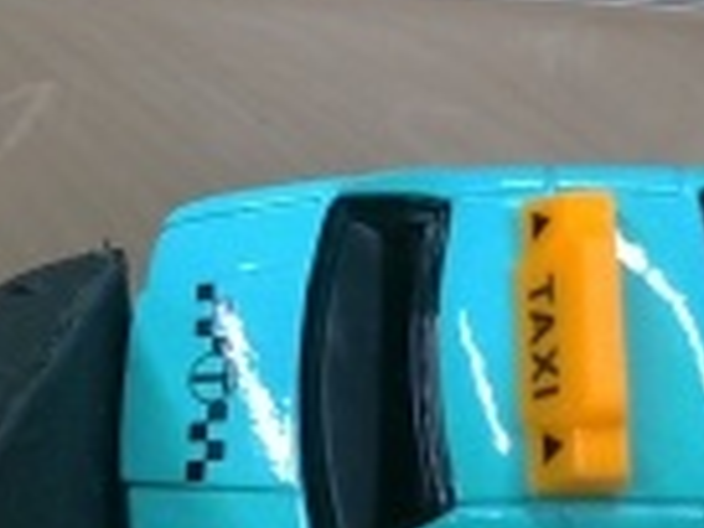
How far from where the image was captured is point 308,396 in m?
0.084

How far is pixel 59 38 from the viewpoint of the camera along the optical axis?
18.0cm

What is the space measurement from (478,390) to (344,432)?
11mm

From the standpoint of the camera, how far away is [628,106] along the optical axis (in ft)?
0.583

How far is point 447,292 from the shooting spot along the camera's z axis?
3.24 inches

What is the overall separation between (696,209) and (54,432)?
0.049 meters

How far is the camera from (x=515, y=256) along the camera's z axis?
0.082m

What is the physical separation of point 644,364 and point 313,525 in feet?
0.086

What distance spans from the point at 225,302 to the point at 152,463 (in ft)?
0.044

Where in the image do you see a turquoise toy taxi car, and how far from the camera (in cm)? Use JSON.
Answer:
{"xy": [515, 380], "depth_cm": 8.0}

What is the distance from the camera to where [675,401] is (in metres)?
0.078

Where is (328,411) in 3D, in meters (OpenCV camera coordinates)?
(-0.002, 0.011, 0.084)

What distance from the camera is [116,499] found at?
90 millimetres

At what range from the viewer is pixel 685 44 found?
16.4cm

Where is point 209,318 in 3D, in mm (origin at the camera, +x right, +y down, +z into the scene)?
(-11, 4, 88)
